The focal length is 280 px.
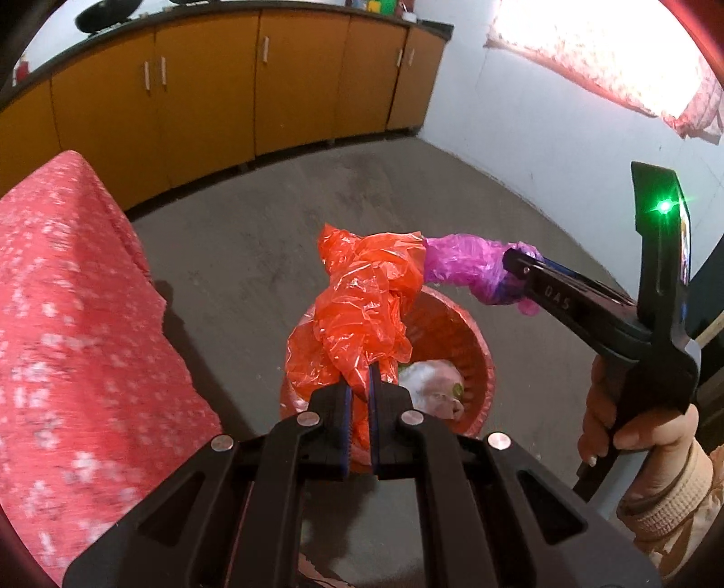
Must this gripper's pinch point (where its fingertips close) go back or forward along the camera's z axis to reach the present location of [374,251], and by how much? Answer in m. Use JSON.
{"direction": "forward", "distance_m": 0.019}

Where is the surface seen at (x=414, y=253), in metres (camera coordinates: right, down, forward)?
(0.030, -0.023, 0.155)

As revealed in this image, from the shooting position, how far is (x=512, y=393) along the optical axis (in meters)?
0.614

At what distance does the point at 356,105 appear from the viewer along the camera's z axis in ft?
3.806

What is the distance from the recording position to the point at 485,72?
42.58 inches

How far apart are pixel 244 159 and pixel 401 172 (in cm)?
72.9

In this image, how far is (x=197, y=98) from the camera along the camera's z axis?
663 millimetres

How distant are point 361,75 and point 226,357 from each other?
4.294ft

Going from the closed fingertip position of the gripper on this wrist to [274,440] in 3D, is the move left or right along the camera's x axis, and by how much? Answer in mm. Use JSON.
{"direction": "left", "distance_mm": 23}

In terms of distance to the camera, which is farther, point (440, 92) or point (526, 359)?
point (440, 92)

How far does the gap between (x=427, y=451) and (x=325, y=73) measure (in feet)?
4.328

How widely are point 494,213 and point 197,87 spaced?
4.396ft

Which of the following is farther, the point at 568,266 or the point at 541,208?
the point at 541,208

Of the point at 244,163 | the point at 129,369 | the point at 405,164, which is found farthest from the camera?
the point at 405,164

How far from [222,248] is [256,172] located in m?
0.490

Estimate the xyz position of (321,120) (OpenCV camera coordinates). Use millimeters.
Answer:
(-185, -808, 1112)

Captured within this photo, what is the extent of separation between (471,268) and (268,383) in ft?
1.655

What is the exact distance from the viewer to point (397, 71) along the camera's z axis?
1114 mm

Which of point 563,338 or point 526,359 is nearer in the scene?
point 526,359

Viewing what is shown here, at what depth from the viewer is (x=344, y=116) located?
1.176 metres

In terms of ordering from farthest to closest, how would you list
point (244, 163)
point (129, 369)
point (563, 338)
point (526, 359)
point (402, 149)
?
point (402, 149) → point (244, 163) → point (563, 338) → point (526, 359) → point (129, 369)

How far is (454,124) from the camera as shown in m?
1.423

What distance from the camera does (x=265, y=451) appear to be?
60 millimetres

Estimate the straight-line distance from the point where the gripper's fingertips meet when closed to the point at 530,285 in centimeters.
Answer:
10.6

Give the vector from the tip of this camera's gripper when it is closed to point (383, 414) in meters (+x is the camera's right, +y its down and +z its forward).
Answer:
(0.007, 0.003, -0.050)

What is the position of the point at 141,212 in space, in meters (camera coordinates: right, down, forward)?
(-0.891, -0.329, 0.833)

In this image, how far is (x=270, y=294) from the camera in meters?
0.709
